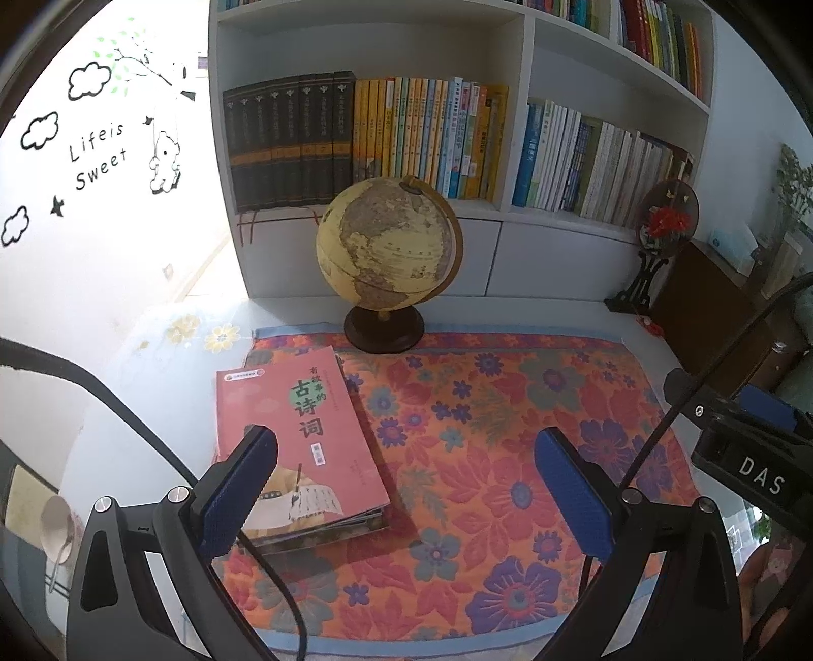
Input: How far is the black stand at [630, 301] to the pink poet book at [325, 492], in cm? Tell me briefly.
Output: That's roughly 77.6cm.
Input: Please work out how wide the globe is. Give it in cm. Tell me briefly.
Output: My estimate is 18.5cm.
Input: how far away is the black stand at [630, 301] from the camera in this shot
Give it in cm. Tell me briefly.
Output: Looks like 62.6cm.
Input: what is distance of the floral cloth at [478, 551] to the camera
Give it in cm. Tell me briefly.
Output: It's about 27.9cm away.
